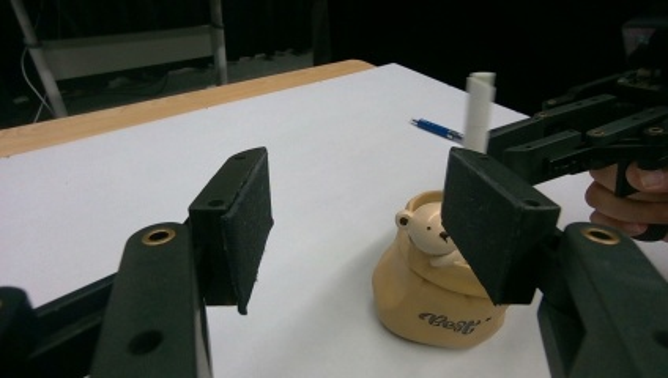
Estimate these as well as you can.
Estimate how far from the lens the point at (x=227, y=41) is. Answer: It's about 90.1 inches away.
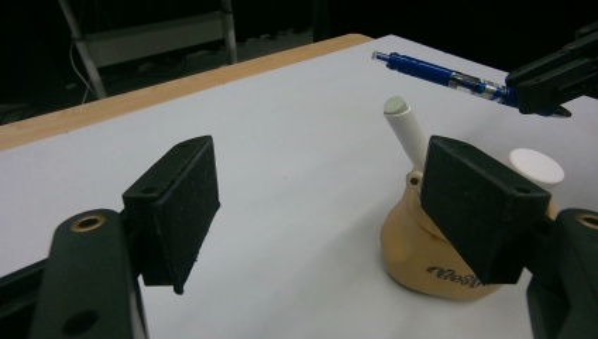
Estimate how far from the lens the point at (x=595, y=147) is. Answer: It's about 13.7 inches away.
